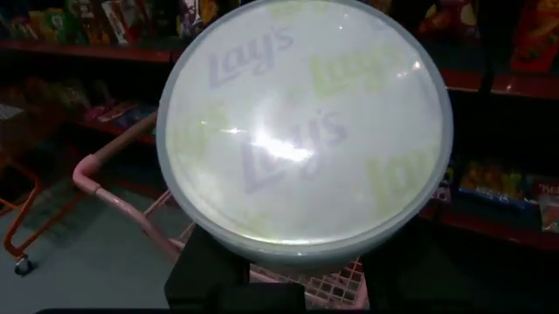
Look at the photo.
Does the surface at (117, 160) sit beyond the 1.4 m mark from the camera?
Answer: Yes.
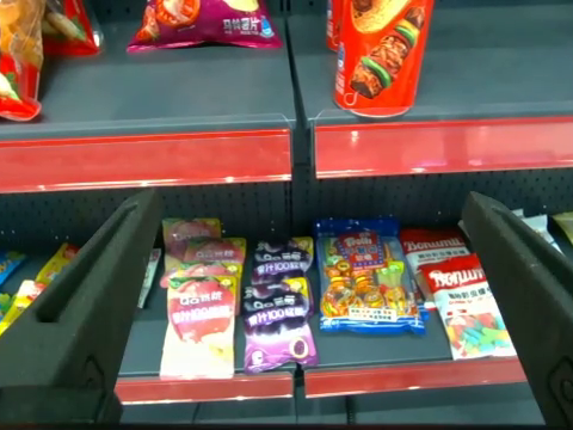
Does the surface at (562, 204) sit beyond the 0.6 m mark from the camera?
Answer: Yes.
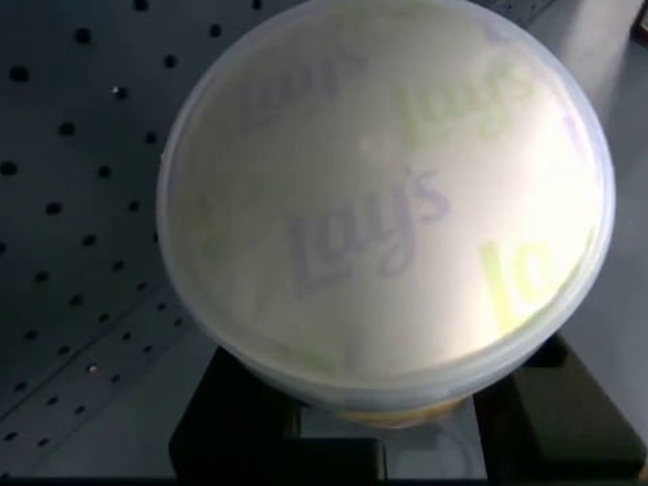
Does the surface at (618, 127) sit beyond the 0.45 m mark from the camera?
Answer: No.
